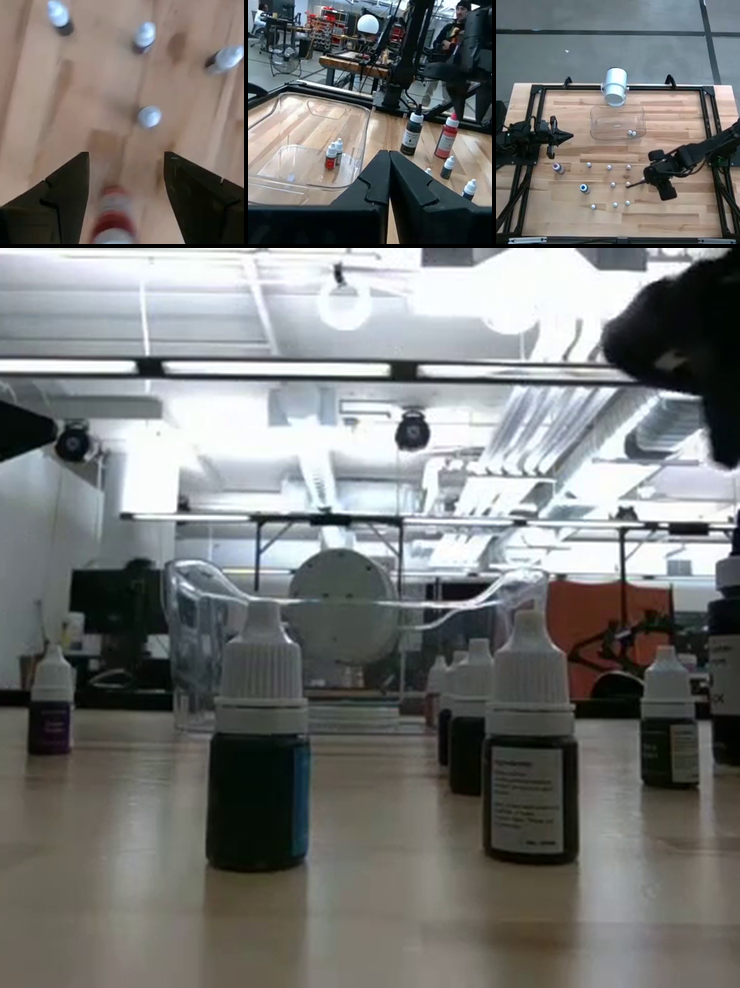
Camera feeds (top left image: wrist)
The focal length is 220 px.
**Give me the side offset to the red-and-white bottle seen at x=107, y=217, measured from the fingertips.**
left 11 mm

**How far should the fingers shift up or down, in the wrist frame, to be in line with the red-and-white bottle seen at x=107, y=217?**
down 66 mm

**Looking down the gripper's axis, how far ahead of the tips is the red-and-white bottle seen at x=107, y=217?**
31 mm

